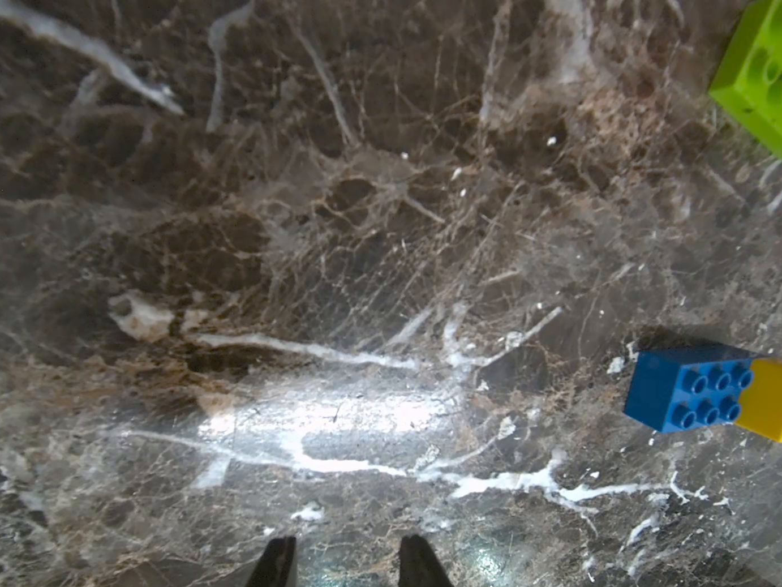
Prompt: Using screen coordinates where y increases downward, is the dy needed to move a cursor from the lime brick seen at (776, 69) to the blue brick seen at (688, 383) negative or positive?
(A) negative
(B) positive
Response: B

Prompt: From the wrist camera's view, on which side of the gripper, right or left, could another object sit while sharing the lime brick seen at (776, 69)'s side?
(A) left
(B) right
Response: B

